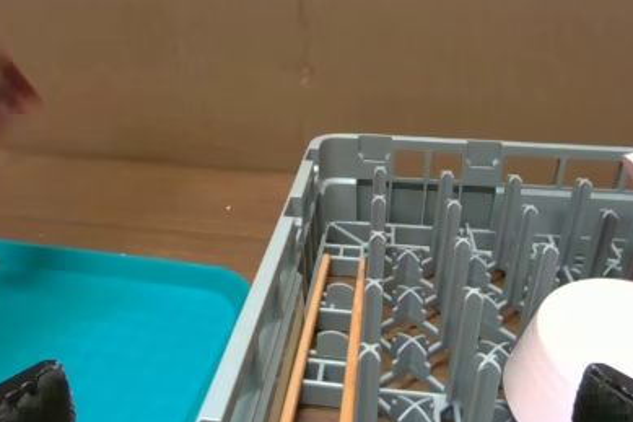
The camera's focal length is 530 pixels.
How far forward until the jaws are level with the grey dish rack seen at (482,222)? (Unit: cm) Round it. Spell it out. Thirty-six centimetres
The pink bowl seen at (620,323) within 15 centimetres of the fingers' ends? No
Should you shift left or right to be lined up with the grey dish rack? Right
